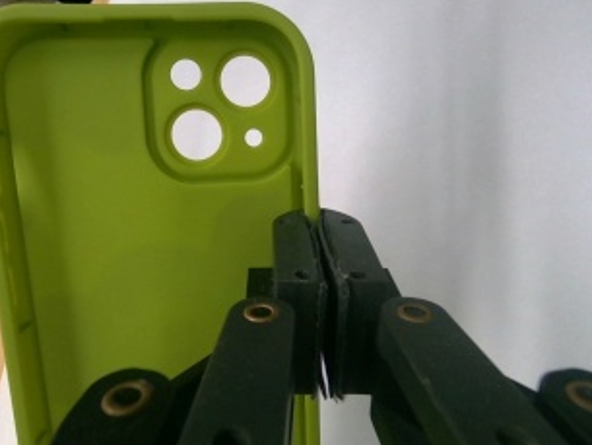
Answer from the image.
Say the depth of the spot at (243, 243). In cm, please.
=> 11.3 cm
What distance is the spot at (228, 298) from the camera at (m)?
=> 0.114 m
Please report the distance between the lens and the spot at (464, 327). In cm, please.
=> 17.9 cm
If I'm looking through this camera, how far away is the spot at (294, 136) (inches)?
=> 4.4 in
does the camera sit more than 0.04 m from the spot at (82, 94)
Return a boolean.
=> True
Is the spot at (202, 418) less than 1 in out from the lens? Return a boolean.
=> False
